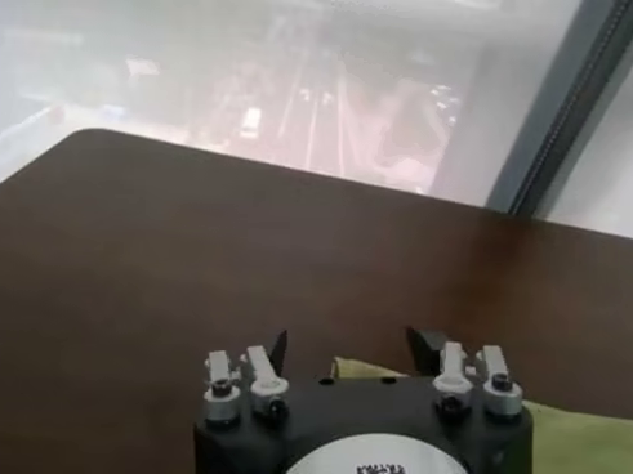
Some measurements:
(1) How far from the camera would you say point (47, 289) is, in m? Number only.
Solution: 0.256
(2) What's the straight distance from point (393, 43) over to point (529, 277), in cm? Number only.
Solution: 32.9
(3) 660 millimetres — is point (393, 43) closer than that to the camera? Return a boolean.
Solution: True
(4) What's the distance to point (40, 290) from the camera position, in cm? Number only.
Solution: 25.5
